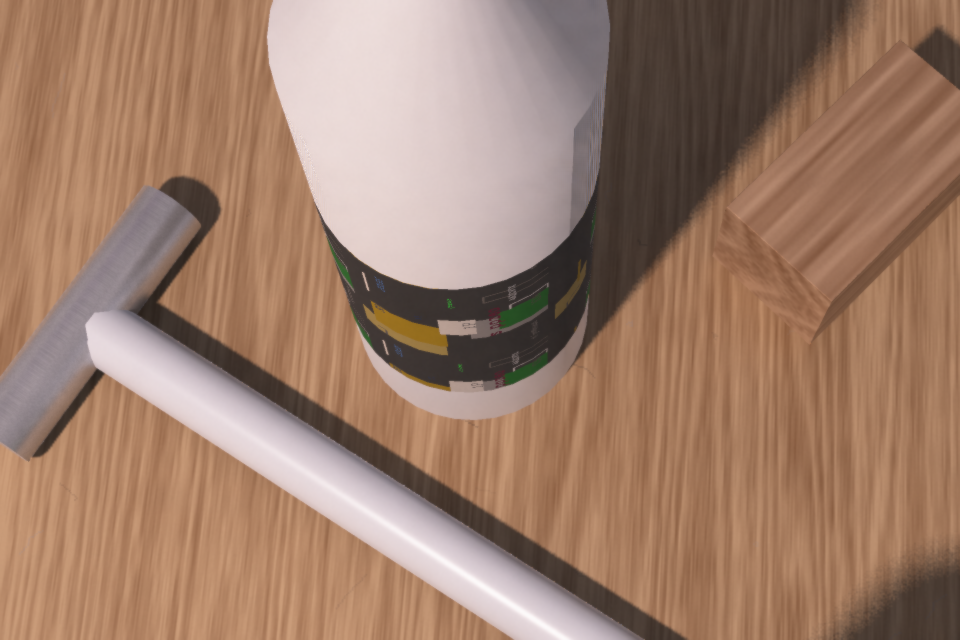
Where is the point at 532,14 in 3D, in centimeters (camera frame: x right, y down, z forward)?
(1.2, -7.2, 41.2)

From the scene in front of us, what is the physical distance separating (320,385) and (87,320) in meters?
0.090

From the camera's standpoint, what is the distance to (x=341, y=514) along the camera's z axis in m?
0.625

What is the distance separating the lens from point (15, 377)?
0.639 metres

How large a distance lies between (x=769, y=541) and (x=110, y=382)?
25.5 cm

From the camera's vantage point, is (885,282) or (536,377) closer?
(536,377)

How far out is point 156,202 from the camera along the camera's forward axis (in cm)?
65.8

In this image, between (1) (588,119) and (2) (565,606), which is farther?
(2) (565,606)

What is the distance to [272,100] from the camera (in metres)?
0.698

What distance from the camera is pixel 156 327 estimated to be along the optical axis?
0.655 m

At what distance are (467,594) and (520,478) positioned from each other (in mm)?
54

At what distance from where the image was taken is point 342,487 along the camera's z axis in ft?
2.045

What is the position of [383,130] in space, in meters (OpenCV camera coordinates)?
(-0.023, -0.046, 0.423)

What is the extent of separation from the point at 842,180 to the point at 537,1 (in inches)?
9.48

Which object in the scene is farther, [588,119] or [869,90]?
[869,90]

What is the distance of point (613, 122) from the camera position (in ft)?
2.263

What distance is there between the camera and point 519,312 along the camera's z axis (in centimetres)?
54.3
